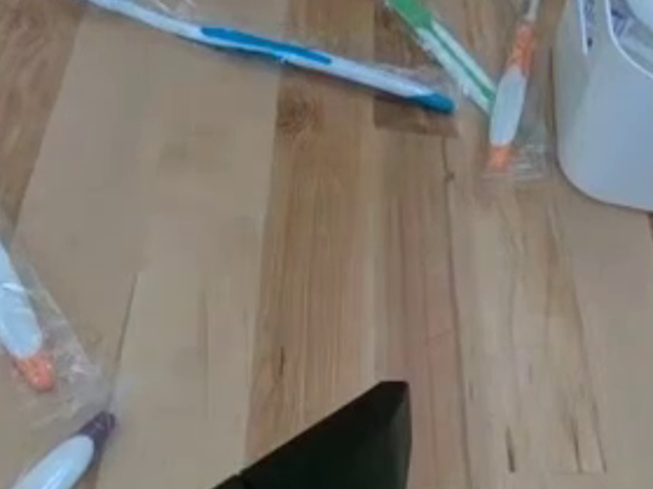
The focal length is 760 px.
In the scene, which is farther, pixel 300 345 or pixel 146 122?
pixel 146 122

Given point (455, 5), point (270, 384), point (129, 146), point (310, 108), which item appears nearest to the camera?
point (270, 384)

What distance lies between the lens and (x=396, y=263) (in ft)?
1.029

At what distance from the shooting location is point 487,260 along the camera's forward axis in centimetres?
31.9

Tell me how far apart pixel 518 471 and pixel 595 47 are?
0.177 m

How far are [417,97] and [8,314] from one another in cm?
19.3

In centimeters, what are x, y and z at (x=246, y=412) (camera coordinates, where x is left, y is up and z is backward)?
(2.6, -5.8, -27.1)

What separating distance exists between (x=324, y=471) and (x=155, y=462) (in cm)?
19.6

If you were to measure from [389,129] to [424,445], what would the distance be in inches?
6.01

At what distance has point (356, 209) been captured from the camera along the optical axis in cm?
32.8

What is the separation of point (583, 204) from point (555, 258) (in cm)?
3.8

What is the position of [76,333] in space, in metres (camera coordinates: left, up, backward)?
(0.083, -0.031, -0.283)

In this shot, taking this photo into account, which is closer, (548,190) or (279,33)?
(548,190)

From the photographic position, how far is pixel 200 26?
0.374 m

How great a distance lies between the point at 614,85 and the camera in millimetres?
297

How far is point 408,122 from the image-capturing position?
1.184 ft

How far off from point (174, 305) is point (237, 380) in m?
0.038

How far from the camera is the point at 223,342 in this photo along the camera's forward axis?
0.939 feet

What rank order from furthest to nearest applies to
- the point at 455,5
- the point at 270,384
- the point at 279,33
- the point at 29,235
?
the point at 455,5
the point at 279,33
the point at 29,235
the point at 270,384

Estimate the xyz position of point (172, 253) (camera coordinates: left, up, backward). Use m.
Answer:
(0.056, -0.004, -0.306)

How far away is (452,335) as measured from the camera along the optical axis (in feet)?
0.971

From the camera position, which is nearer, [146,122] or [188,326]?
[188,326]

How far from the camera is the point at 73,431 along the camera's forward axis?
0.864ft
